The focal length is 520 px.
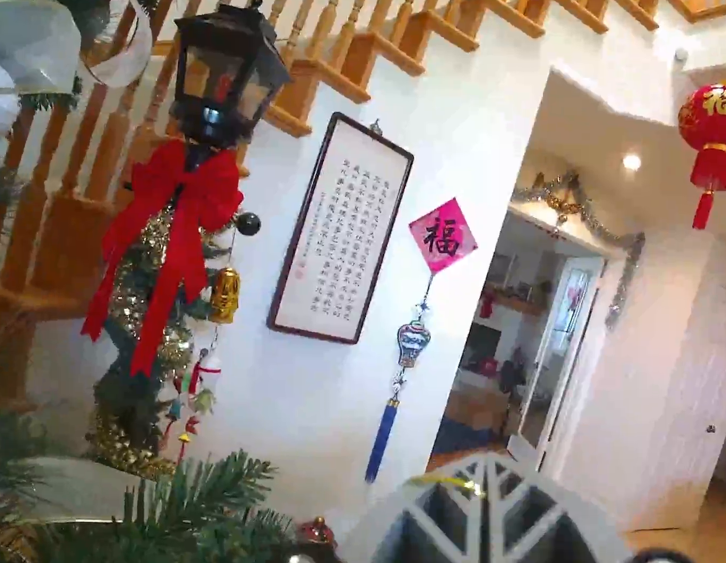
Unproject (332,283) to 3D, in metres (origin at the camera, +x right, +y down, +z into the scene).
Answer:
(-0.105, 0.004, 1.773)

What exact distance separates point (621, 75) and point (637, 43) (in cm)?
18.2

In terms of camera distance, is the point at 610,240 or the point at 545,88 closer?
the point at 545,88

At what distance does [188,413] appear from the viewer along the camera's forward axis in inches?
49.00

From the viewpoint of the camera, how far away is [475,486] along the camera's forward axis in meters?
0.10

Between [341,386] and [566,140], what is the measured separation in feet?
6.56

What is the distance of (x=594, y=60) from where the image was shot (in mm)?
2053

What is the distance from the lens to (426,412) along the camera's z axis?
201.9 centimetres

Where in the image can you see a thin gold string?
[455, 482]

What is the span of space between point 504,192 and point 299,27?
3.092 ft

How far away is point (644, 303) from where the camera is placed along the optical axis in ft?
11.95

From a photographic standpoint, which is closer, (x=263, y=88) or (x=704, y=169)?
(x=263, y=88)

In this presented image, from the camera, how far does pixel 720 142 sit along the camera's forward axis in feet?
5.91

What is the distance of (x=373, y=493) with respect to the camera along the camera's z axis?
1981mm

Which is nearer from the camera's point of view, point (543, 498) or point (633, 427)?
point (543, 498)

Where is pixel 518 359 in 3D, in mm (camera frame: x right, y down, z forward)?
(1347, 685, 4426)

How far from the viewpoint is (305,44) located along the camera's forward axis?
1.67 metres

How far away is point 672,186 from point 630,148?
52.9 centimetres
